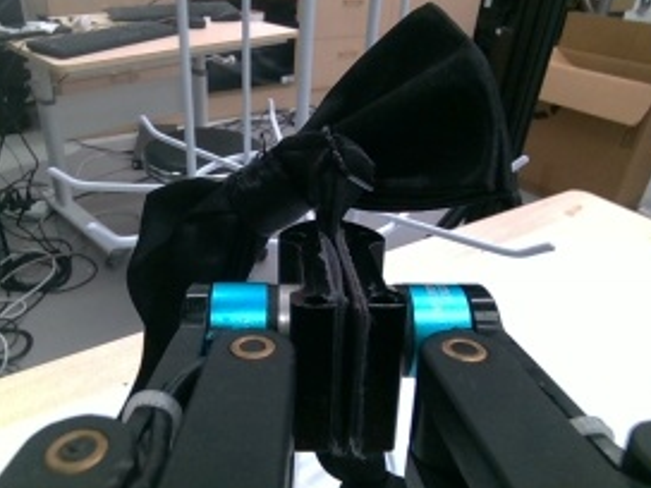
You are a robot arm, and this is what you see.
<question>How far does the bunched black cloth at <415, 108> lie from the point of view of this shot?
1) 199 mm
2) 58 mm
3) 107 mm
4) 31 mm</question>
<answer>3)</answer>
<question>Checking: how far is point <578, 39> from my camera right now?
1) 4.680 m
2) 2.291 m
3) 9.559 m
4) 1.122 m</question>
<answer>2)</answer>
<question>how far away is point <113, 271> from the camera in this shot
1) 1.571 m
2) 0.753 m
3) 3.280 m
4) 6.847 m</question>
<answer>1)</answer>
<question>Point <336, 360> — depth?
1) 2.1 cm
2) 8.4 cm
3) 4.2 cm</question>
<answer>2)</answer>
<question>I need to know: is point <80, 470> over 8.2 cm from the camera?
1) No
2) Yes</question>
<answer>1)</answer>
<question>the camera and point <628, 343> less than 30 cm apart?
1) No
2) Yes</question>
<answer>1)</answer>
